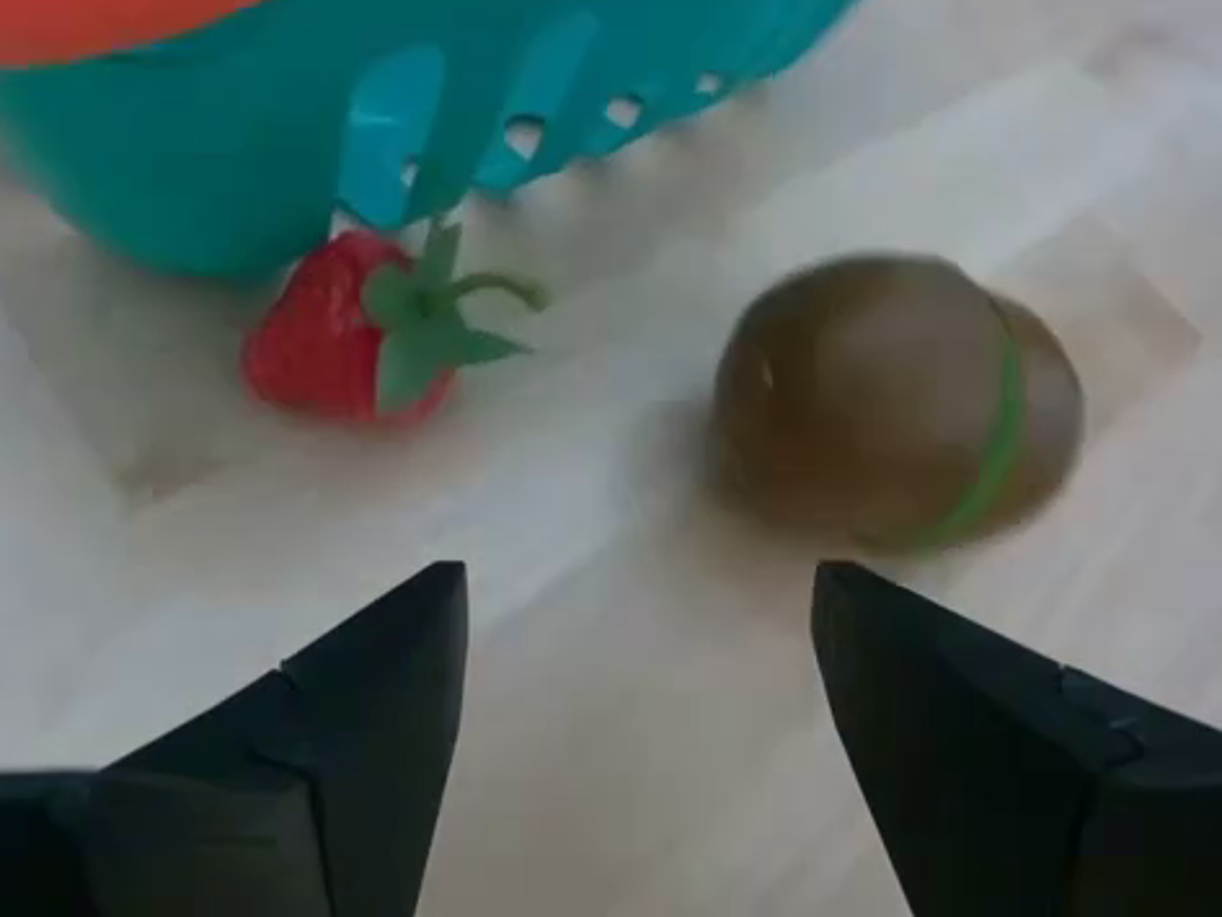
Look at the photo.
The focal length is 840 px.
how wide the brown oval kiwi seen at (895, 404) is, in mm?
My estimate is 63 millimetres.

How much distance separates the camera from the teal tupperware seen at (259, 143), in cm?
Around 11.4 centimetres.

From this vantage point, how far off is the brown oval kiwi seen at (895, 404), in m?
The depth is 0.131 metres.

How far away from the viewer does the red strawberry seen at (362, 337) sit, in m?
It's about 0.127 metres away.

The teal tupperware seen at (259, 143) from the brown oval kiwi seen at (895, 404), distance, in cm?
Looks like 10.1 centimetres.

